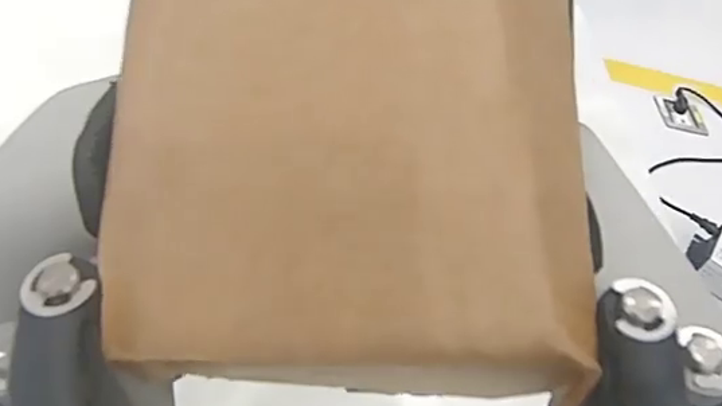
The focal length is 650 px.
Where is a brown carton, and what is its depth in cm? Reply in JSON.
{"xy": [343, 175], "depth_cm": 8.7}
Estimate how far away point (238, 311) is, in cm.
8.2
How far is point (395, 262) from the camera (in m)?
0.08
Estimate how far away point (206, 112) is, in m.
0.09
